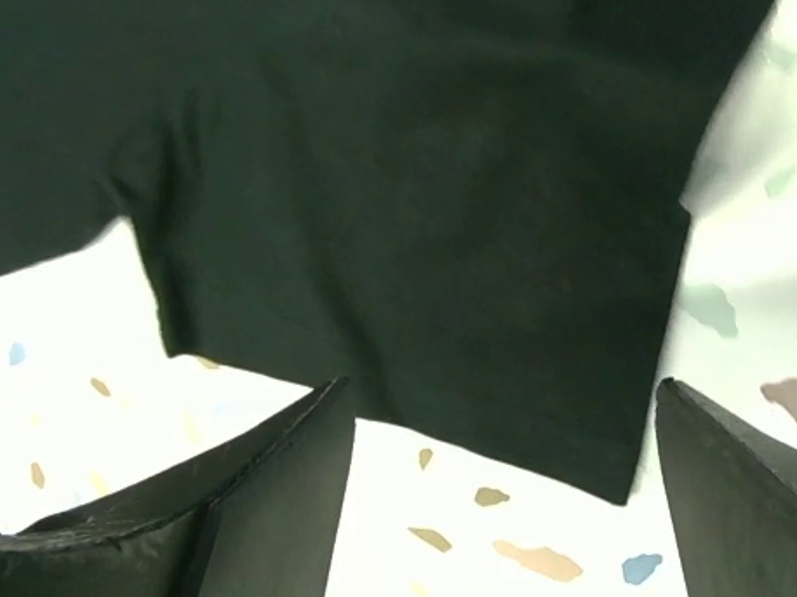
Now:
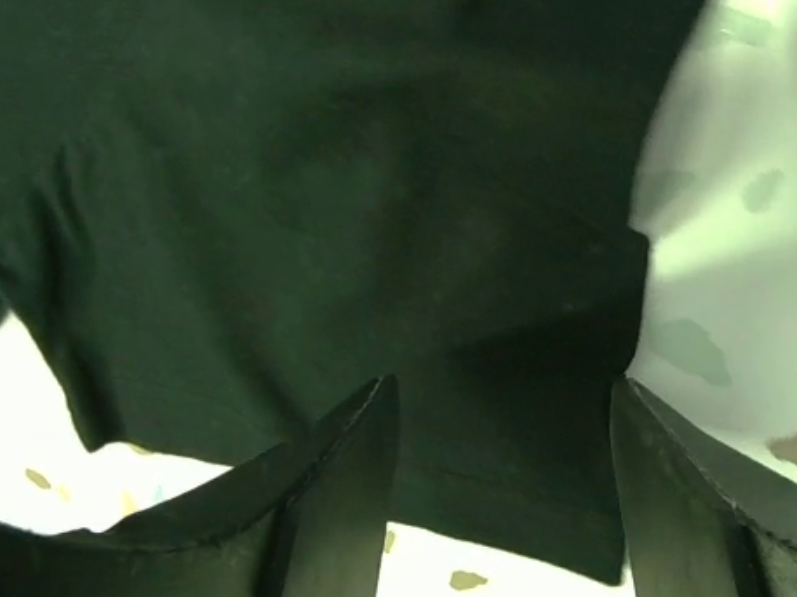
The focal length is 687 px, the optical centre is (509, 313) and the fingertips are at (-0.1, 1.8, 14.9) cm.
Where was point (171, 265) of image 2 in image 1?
[275, 200]
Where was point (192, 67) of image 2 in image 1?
[330, 35]
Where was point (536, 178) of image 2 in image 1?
[610, 158]
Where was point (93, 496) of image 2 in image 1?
[149, 407]
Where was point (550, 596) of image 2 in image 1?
[563, 513]
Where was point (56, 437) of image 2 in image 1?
[130, 348]
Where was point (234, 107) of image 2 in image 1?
[362, 71]
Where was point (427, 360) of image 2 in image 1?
[489, 299]
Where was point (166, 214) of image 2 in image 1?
[280, 155]
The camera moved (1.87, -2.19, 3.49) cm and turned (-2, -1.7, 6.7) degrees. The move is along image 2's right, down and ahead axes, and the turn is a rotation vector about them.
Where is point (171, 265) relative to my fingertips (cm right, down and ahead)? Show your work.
Same point in image 1: (275, 200)
Lens distortion: small
With the camera's turn undone = (275, 200) rotated by (2, 1.7, -6.7) degrees = (283, 203)
Shift in x = 283 - 171 = 112 px
Pixels from centre = 283 - 509 = -226 px
Depth = (focal length * move right - pixels from centre * move ahead) / shift = (687 * 1.87 - (-226) * 3.49) / 112 = (1284.69 - (-788.74)) / 112 = 2073.43 / 112 = 18.5 cm
Right of the camera = (x - centre x) * depth / focal length = (171 - 509) * 18.5 / 687 = -9.1 cm
Down from the camera = (y - centre y) * depth / focal length = (265 - 313) * 18.5 / 687 = -1.3 cm
From the fingertips = (right, down, depth) - fingertips = (-9.1, -1.3, 18.5) - (-0.1, 1.8, 14.9) = (-9.0, -3.1, 3.6) cm
If I closed now, would that point be between the fingertips? no
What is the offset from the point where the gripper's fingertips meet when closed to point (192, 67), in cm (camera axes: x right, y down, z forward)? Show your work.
Same point in image 1: (330, 35)
Lens distortion: small
With the camera's turn undone = (330, 35) rotated by (2, 1.7, -6.7) degrees = (316, 31)
Shift in x = 316 - 192 = 124 px
Pixels from centre = 316 - 509 = -193 px
Depth = (focal length * move right - pixels from centre * move ahead) / shift = (687 * 1.87 - (-193) * 3.49) / 124 = (1284.69 - (-673.57)) / 124 = 1958.26 / 124 = 15.8 cm
Right of the camera = (x - centre x) * depth / focal length = (192 - 509) * 15.8 / 687 = -7.3 cm
Down from the camera = (y - centre y) * depth / focal length = (67 - 313) * 15.8 / 687 = -5.7 cm
From the fingertips = (right, down, depth) - fingertips = (-7.3, -5.7, 15.8) - (-0.1, 1.8, 14.9) = (-7.2, -7.5, 0.9) cm
If I closed now, would that point be between the fingertips? no
